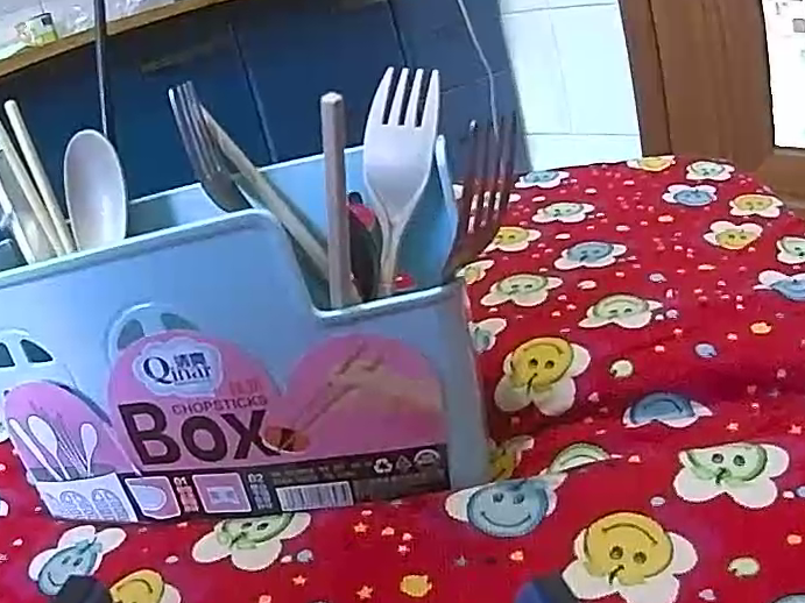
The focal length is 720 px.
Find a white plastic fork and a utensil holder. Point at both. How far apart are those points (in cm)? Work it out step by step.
White plastic fork: at (402, 121), depth ≈ 23.6 cm
Utensil holder: at (169, 374), depth ≈ 23.1 cm
Gap in the image plane ≈ 11.9 cm
Depth gap = 23.6 - 23.1 = 0.5 cm
Distance = sqrt(gap in the image plane^2 + depth gap^2) = sqrt(11.9^2 + 0.5^2) = 11.9 cm
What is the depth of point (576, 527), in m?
0.202
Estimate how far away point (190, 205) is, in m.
0.266
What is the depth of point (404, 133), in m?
0.233
